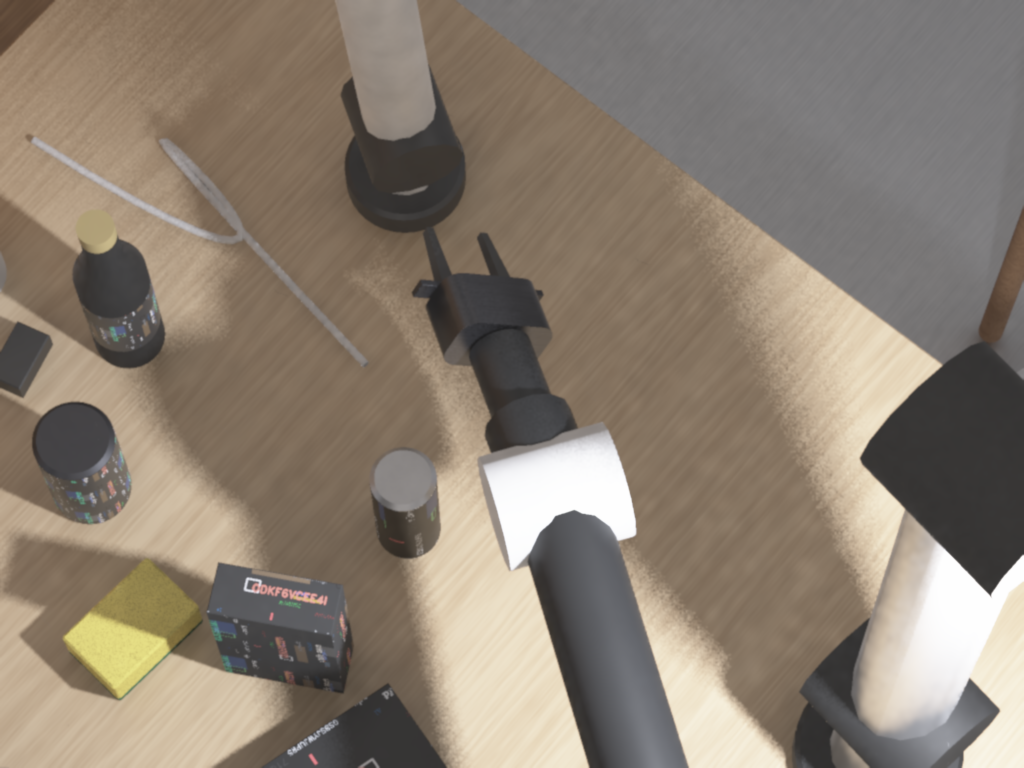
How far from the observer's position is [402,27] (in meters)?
2.40

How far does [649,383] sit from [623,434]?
0.165 feet

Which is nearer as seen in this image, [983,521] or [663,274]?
[983,521]

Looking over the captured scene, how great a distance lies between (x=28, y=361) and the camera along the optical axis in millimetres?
2650

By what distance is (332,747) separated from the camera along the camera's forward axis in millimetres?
2496

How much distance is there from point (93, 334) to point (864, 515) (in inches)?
25.67

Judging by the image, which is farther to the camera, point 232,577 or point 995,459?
point 232,577

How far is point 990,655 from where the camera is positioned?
8.473 ft

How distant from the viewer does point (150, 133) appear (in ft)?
9.01

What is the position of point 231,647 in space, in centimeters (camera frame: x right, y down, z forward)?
(-22.0, 20.7, 250.2)

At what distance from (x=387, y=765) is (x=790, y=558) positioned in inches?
14.96

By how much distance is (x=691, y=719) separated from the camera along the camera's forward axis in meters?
2.56

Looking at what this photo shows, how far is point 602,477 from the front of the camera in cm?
230.2

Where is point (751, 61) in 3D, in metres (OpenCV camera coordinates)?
(0.282, -0.380, 3.762)

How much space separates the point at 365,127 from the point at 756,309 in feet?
1.21

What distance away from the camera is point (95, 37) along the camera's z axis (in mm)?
2780

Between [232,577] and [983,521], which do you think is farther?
[232,577]
